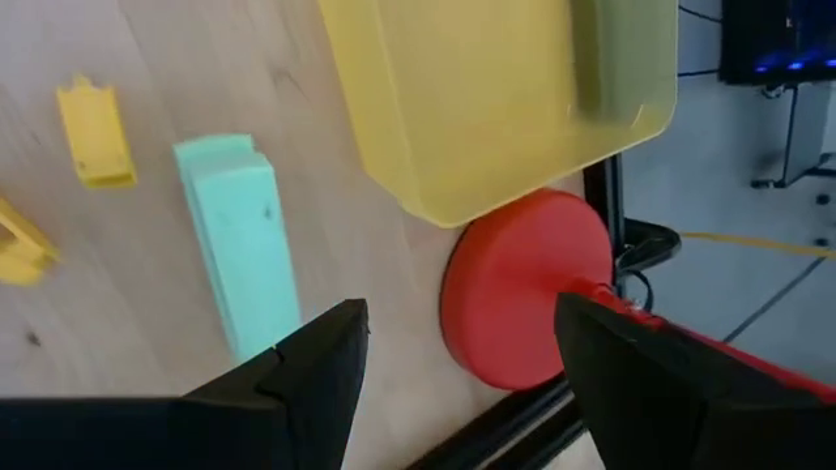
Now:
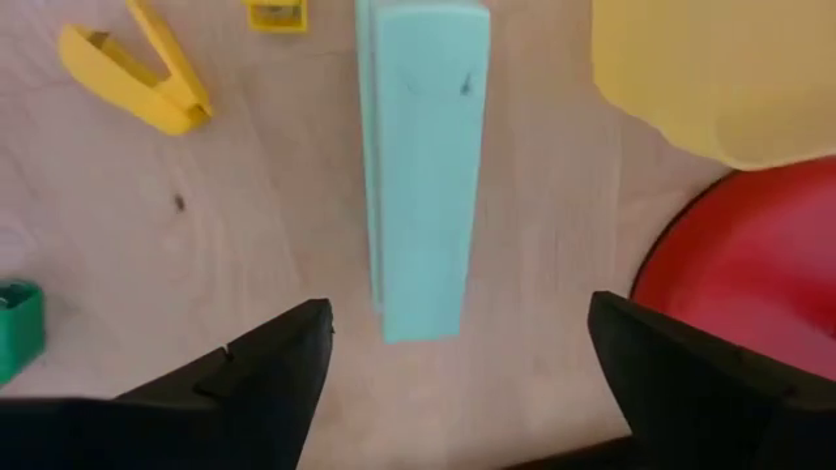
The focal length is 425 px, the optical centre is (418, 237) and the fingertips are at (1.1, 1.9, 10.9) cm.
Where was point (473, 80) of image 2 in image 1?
[271, 209]
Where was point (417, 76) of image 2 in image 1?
[231, 214]
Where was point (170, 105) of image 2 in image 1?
[18, 260]
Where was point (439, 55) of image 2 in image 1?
[244, 199]
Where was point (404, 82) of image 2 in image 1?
[223, 221]
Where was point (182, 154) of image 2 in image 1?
[33, 298]
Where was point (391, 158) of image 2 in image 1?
[225, 270]
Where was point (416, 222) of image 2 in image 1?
[254, 307]
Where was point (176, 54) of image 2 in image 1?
[20, 221]
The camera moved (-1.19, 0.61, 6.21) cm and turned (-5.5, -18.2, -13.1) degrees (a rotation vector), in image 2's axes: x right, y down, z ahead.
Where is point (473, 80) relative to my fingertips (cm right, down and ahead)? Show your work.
Same point in image 1: (271, 209)
Lens distortion: small
Corrected for the turn = (271, 209) rotated by (5.5, 18.2, 13.1) degrees = (424, 154)
Disparity in y = 154 - 80 = 74 px
Pixels from centre = 154 - 237 = -83 px
Depth = (focal length * move down - pixels from centre * move ahead) / disparity = (425 * 0.61 - (-83) * 6.21) / 74 = (259.25 - (-515.43)) / 74 = 774.68 / 74 = 10.5 cm
Right of the camera = (x - centre x) * depth / focal length = (473 - 418) * 10.5 / 425 = 1.4 cm
Down from the camera = (y - centre y) * depth / focal length = (80 - 237) * 10.5 / 425 = -3.9 cm
From the fingertips = (right, down, depth) - fingertips = (1.4, -3.9, 10.5) - (1.1, 1.9, 10.9) = (0.3, -5.8, -0.4) cm
Between the fingers? no
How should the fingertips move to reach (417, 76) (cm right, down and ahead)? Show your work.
Same point in image 1: (231, 214)
Lens distortion: small
Corrected for the turn = (231, 214) rotated by (5.5, 18.2, 13.1) degrees = (388, 152)
Disparity in y = 152 - 76 = 76 px
Pixels from centre = 152 - 237 = -85 px
Depth = (focal length * move down - pixels from centre * move ahead) / disparity = (425 * 0.61 - (-85) * 6.21) / 76 = (259.25 - (-527.85)) / 76 = 787.1 / 76 = 10.4 cm
Right of the camera = (x - centre x) * depth / focal length = (417 - 418) * 10.4 / 425 = 0.0 cm
Down from the camera = (y - centre y) * depth / focal length = (76 - 237) * 10.4 / 425 = -3.9 cm
From the fingertips = (right, down, depth) - fingertips = (0.0, -3.9, 10.4) - (1.1, 1.9, 10.9) = (-1.1, -5.8, -0.5) cm
Between the fingers? no
